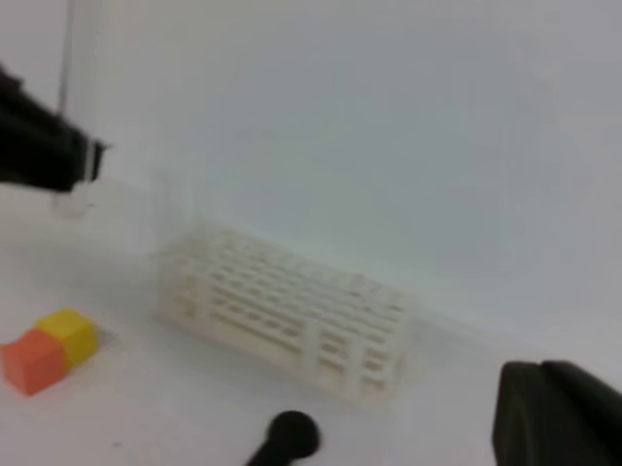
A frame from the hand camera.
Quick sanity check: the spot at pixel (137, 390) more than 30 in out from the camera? Nope.
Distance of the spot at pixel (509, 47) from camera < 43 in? Yep.
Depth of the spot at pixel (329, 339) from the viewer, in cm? About 50.8 cm.
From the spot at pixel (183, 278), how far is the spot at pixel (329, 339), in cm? The distance is about 16.1 cm.
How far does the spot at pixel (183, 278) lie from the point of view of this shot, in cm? Depth: 57.2 cm.
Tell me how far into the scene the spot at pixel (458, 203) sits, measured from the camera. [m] It's roughly 0.608 m from the lens.
